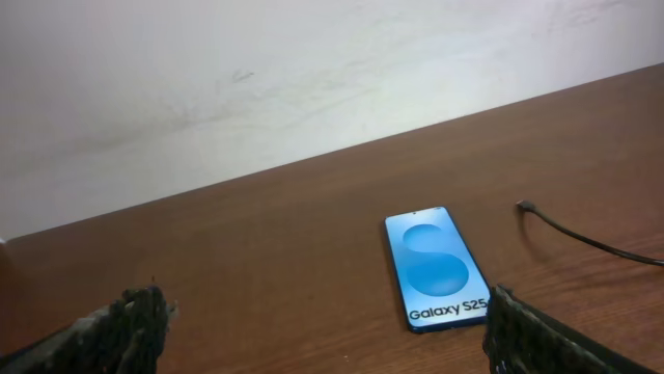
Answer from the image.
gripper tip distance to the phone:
235 mm.
